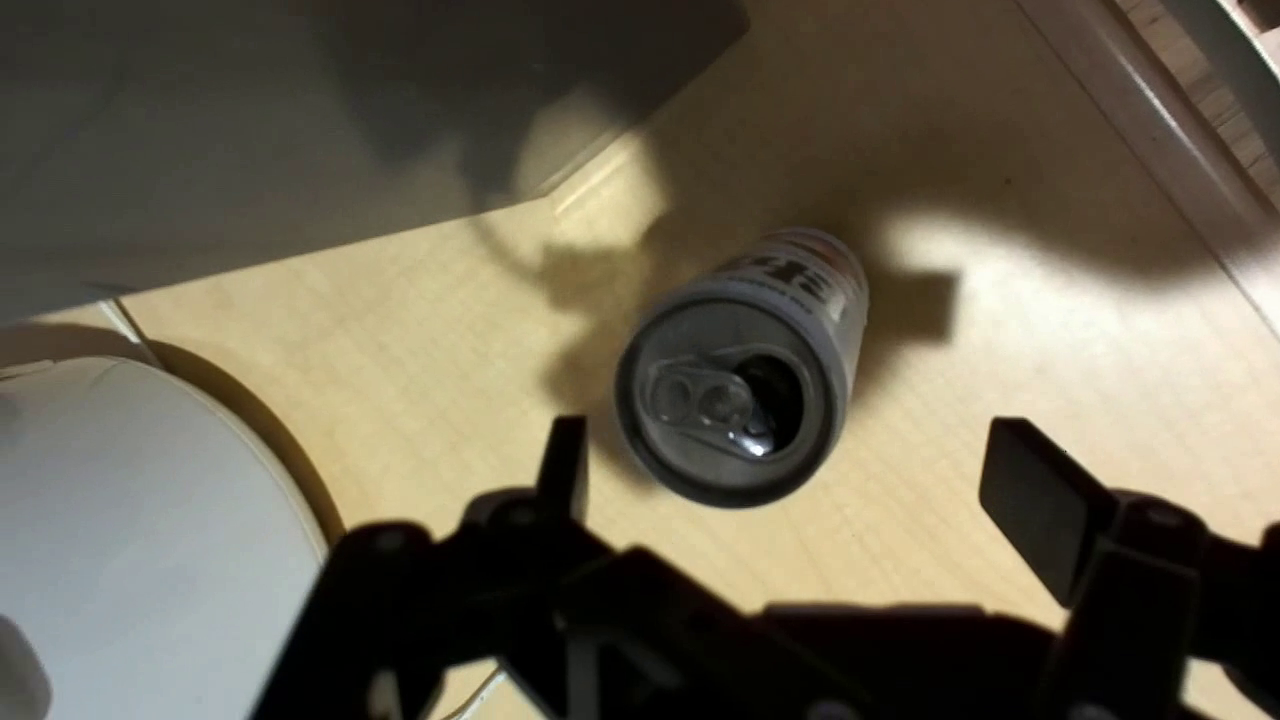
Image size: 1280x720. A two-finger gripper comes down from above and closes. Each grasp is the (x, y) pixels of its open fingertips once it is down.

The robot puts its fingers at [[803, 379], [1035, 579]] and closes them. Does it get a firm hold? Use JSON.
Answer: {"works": false, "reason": "finger_hits_object"}

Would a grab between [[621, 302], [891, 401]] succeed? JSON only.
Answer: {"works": true}

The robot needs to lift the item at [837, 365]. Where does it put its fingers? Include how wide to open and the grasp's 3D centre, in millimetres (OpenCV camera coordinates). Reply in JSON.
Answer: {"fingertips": [[629, 284], [867, 454]], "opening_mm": 78, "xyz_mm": [27, 2, 197]}

